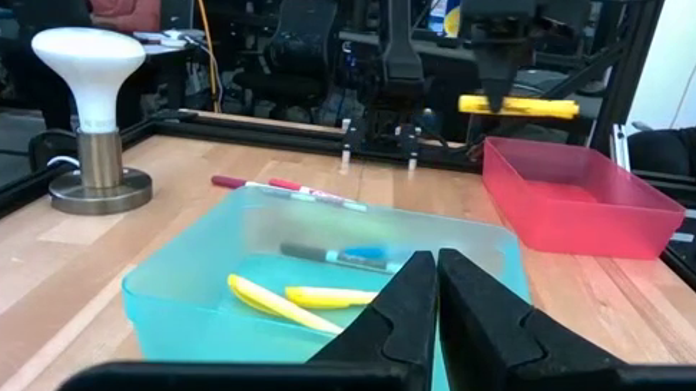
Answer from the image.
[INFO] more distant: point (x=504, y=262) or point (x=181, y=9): Point (x=181, y=9).
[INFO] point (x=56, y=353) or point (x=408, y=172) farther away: Point (x=408, y=172).
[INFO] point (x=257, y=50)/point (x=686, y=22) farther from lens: Point (x=257, y=50).
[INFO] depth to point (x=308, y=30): 10.5 ft.
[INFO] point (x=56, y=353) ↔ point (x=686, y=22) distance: 11.2 ft.
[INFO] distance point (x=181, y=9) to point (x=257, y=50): 2.3 ft.
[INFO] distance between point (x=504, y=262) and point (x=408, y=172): 1.1 ft.
